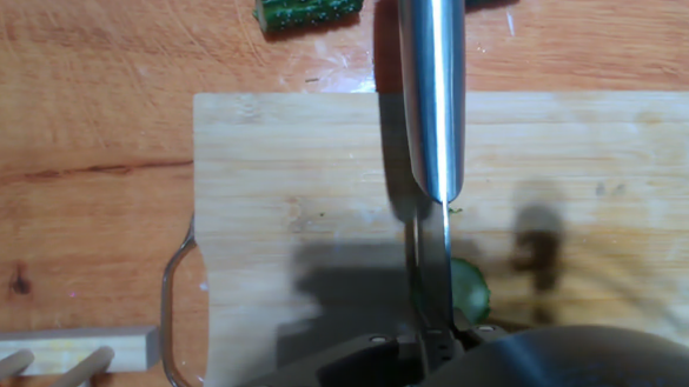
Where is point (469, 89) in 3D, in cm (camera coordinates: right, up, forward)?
(6.9, 5.7, 29.5)

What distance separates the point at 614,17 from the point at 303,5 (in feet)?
0.565

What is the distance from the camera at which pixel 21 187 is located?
29.9cm

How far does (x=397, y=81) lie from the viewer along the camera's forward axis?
0.971ft

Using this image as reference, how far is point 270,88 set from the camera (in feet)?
0.974

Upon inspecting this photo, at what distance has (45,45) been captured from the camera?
11.75 inches

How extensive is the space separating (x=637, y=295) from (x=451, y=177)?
16.5cm

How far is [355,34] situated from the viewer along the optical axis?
297 millimetres

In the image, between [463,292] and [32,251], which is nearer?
[463,292]

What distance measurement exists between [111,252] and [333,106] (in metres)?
0.148

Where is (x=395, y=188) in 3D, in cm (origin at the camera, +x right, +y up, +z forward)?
(2.7, 0.2, 28.0)

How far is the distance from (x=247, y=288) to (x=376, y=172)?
91 mm

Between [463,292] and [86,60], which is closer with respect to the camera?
[463,292]

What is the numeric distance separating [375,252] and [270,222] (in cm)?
5.7

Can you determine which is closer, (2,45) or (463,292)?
(463,292)

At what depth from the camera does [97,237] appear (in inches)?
11.76

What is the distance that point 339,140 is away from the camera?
28.0cm

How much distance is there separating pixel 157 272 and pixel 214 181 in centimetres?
6.4

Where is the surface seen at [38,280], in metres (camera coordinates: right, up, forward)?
(-0.170, -0.049, 0.299)

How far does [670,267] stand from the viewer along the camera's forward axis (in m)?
0.278

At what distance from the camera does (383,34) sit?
296 millimetres
